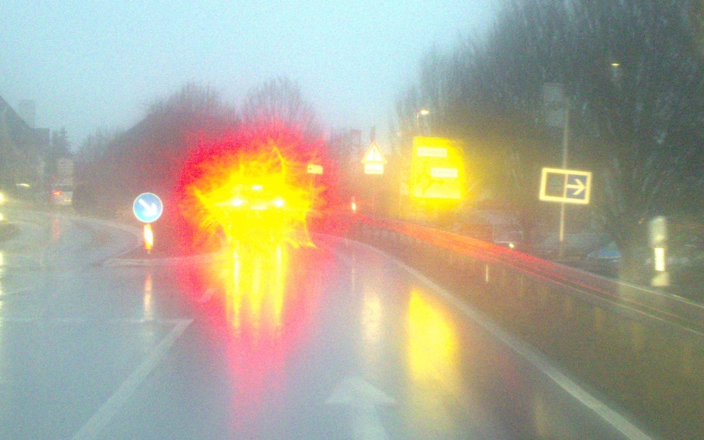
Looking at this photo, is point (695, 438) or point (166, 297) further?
point (166, 297)

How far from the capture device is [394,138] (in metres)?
53.6

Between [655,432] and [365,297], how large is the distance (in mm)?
43200

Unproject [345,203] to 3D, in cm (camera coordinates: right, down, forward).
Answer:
(-20, -53, 5354)

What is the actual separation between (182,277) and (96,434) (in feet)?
75.5

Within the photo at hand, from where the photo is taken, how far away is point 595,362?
590 inches

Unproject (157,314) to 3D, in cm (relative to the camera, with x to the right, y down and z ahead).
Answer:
(-395, 189, 3338)

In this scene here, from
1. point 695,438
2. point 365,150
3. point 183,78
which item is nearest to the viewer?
point 695,438

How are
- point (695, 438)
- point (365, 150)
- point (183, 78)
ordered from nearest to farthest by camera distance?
point (695, 438) < point (183, 78) < point (365, 150)

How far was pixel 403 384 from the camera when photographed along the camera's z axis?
4637 cm

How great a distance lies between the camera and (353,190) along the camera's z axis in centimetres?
5354

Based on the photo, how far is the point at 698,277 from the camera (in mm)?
12703

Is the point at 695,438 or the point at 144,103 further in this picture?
the point at 144,103

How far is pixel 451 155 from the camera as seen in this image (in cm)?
4649

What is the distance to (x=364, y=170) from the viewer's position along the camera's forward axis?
176 ft

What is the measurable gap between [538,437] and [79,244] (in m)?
12.2

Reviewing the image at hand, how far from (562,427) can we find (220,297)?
35.4 ft

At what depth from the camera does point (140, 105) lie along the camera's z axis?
3298 cm

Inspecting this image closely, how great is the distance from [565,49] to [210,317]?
29.3 feet

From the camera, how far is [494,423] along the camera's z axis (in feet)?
151

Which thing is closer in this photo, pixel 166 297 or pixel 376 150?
pixel 166 297

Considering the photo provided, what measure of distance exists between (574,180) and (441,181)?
22155 millimetres

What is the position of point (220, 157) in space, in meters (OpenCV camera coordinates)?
(-2.65, -1.25, 33.36)
